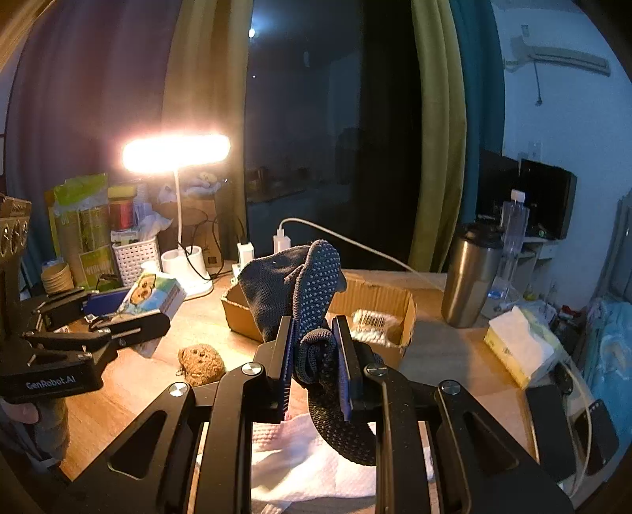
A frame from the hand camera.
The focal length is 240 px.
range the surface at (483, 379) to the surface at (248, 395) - 0.335 m
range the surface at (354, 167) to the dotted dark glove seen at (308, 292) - 0.843 m
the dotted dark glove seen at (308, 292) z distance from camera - 0.132 m
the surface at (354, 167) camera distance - 0.874 m
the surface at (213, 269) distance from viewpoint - 0.543 m
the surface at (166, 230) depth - 0.475 m
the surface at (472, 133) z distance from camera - 0.743 m
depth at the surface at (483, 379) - 0.244 m
